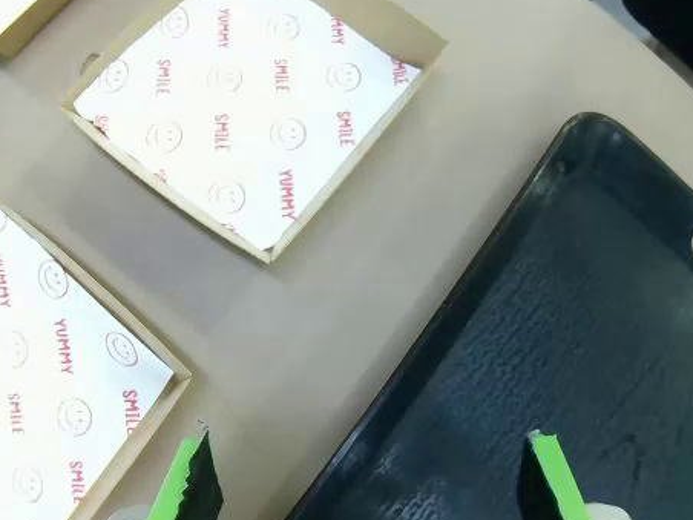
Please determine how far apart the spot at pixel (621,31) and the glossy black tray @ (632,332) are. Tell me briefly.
~201 millimetres
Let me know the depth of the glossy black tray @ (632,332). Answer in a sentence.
It's 266 millimetres away.
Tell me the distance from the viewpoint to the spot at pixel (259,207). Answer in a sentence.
I'd say 261 millimetres.
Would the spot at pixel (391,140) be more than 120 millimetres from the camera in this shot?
Yes
